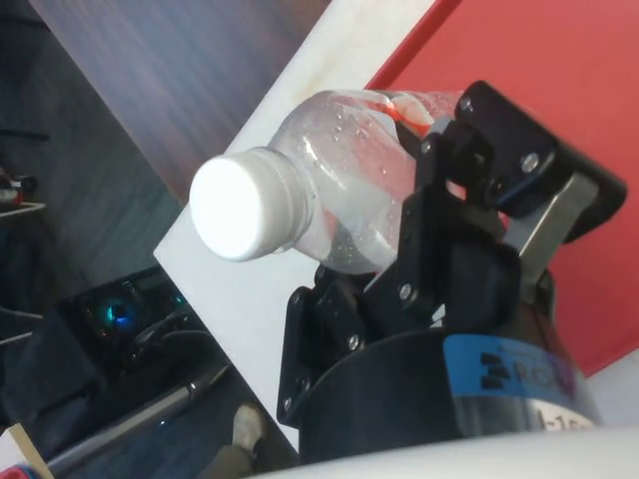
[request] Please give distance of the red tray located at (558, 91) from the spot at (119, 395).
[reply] About 1.29 meters
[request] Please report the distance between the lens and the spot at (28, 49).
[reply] About 2.00 meters
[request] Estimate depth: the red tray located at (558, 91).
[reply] About 0.40 meters
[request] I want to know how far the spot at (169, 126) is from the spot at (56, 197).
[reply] About 1.68 meters
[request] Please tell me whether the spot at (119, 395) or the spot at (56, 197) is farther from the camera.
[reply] The spot at (56, 197)
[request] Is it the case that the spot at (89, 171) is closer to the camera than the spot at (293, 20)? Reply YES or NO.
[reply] NO
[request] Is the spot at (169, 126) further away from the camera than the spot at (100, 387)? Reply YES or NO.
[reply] NO
